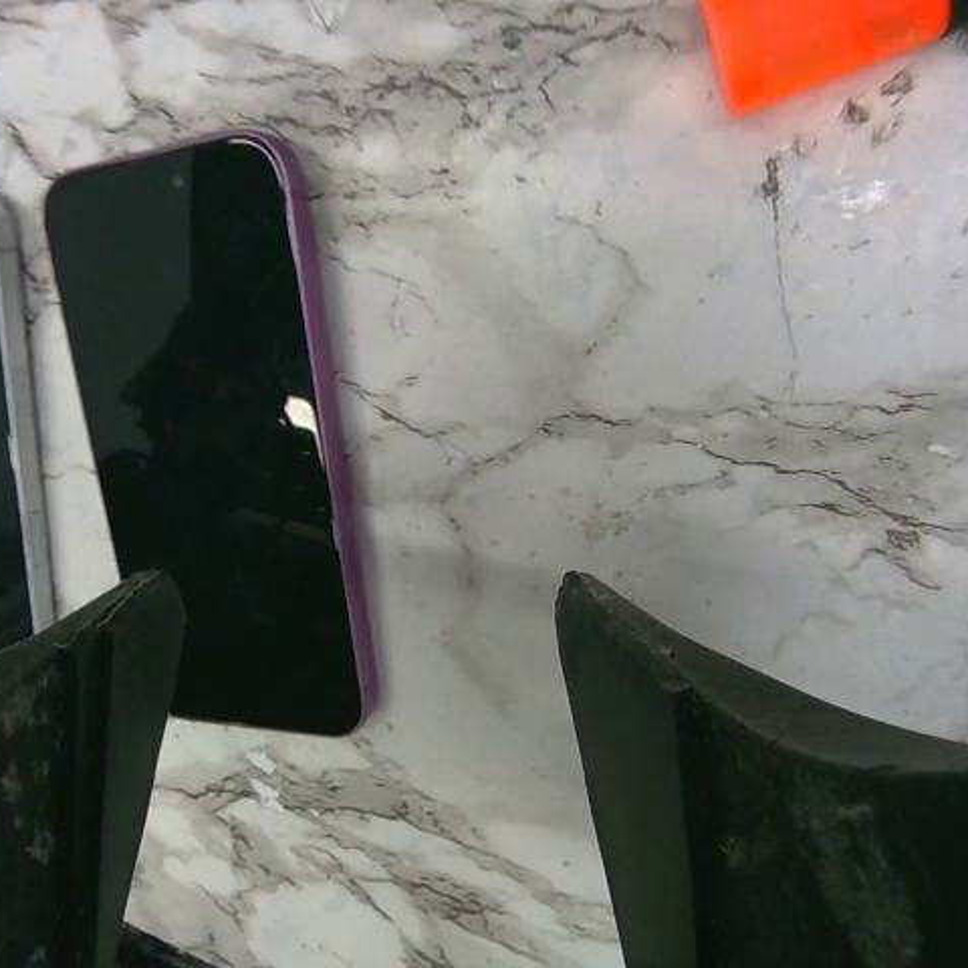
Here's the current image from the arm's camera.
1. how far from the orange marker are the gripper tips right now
approximately 11.6 cm
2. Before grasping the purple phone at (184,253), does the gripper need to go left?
yes
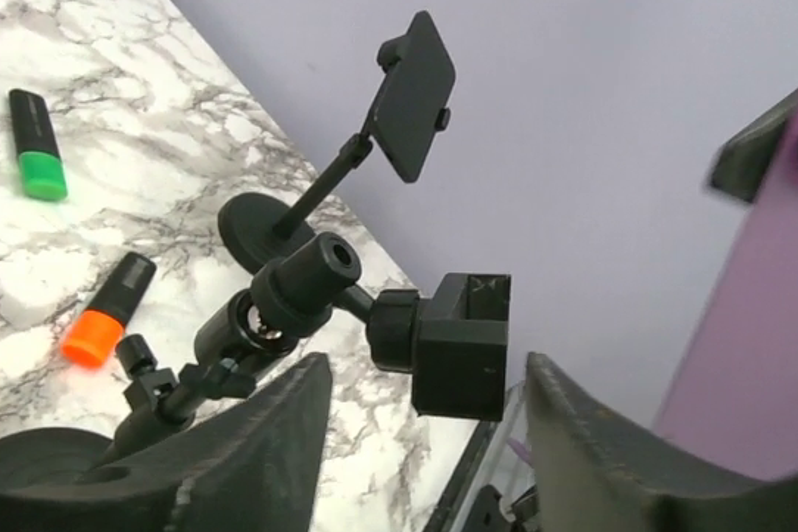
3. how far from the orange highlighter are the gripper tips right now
approximately 31.3 cm
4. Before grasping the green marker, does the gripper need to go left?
yes
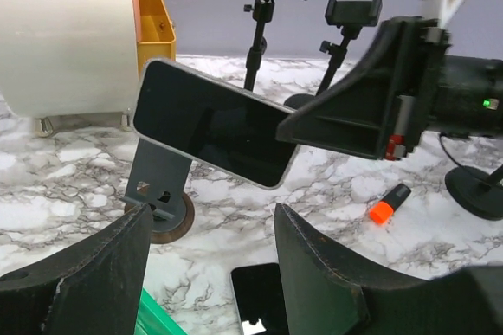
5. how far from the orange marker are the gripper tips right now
approximately 44.6 cm
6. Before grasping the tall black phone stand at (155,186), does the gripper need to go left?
yes
